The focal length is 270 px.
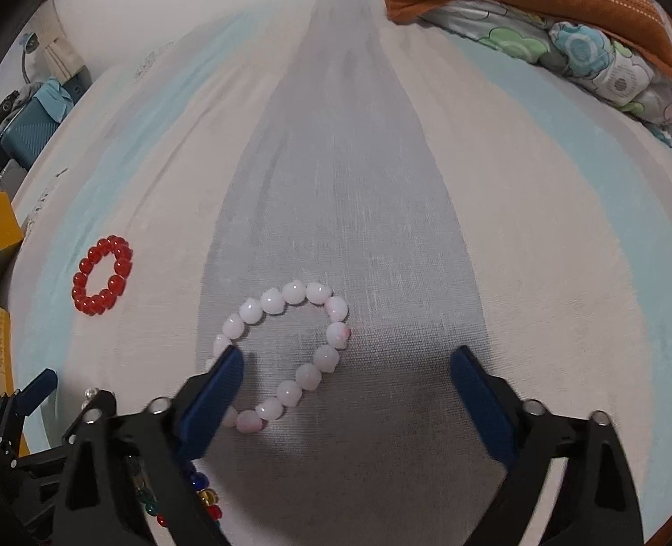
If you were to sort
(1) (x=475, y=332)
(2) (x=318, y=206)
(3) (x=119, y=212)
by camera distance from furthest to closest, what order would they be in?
(3) (x=119, y=212)
(2) (x=318, y=206)
(1) (x=475, y=332)

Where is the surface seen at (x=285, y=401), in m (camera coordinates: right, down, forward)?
(-0.023, 0.057, 0.111)

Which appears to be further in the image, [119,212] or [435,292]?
[119,212]

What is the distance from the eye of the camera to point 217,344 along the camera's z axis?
122 mm

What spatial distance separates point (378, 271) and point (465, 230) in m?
0.058

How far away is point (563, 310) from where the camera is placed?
114 mm

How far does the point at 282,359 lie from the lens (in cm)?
12.2

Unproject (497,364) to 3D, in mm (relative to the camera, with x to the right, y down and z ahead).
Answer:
(77, 44, 109)

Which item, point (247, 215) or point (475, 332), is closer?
point (475, 332)

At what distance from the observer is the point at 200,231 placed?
0.538 feet

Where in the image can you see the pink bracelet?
(286,355)

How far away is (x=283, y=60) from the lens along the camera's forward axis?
31.7 centimetres

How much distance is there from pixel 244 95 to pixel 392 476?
37.4 centimetres

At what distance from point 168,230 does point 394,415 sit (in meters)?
0.185

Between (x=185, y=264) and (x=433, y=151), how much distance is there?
0.186m

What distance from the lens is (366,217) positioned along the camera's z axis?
154 millimetres

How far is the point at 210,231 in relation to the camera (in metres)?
0.163

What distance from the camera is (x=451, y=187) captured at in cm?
16.0
